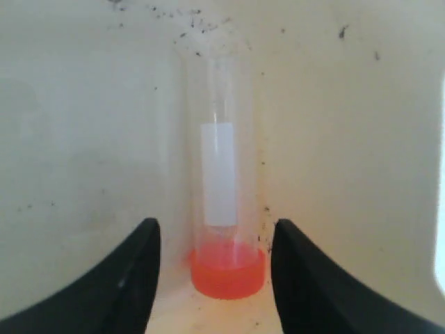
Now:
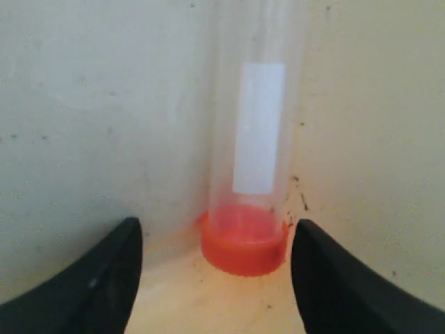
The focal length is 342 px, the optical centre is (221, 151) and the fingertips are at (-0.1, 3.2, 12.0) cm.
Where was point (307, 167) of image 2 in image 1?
[273, 197]
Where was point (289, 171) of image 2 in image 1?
[259, 203]
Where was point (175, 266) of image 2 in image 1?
[174, 295]
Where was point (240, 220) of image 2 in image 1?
[225, 249]
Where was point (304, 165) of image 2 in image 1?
[270, 195]
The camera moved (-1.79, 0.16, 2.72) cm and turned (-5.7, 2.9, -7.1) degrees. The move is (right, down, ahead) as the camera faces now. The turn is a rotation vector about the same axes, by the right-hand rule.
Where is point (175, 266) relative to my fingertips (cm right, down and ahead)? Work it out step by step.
Same point in image 1: (174, 295)
Lens distortion: small
With the camera's turn undone = (174, 295) rotated by (5.7, -2.9, 7.1) degrees = (143, 250)
Disparity in x = 143 - 175 = -32 px
Pixels from centre = 143 - 221 = -78 px
Depth = (focal length × move right - pixels from centre × move ahead) / disparity = (342 × (-1.79) - (-78) × 2.72) / (-32) = (-612.18 - (-212.16)) / (-32) = -400.02 / (-32) = 12.5 cm
Right of the camera = (x - centre x) × depth / focal length = (175 - 221) × 12.5 / 342 = -1.7 cm
Down from the camera = (y - centre y) × depth / focal length = (266 - 151) × 12.5 / 342 = 4.2 cm
Offset = (right, down, depth) - fingertips = (-1.7, 4.2, 12.5) - (-0.1, 3.2, 12.0) = (-1.6, 1.0, 0.5) cm
Between the fingers? maybe
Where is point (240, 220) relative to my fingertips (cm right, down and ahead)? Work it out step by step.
Same point in image 1: (225, 249)
Lens distortion: small
With the camera's turn undone = (225, 249) rotated by (5.7, -2.9, 7.1) degrees = (198, 212)
Disparity in x = 198 - 240 = -42 px
Pixels from centre = 198 - 221 = -23 px
Depth = (focal length × move right - pixels from centre × move ahead) / disparity = (342 × (-1.79) - (-23) × 2.72) / (-42) = (-612.18 - (-62.56)) / (-42) = -549.62 / (-42) = 13.1 cm
Right of the camera = (x - centre x) × depth / focal length = (240 - 221) × 13.1 / 342 = 0.7 cm
Down from the camera = (y - centre y) × depth / focal length = (220 - 151) × 13.1 / 342 = 2.6 cm
Offset = (right, down, depth) - fingertips = (0.7, 2.6, 13.1) - (-0.1, 3.2, 12.0) = (0.8, -0.6, 1.1) cm
Between the fingers? maybe
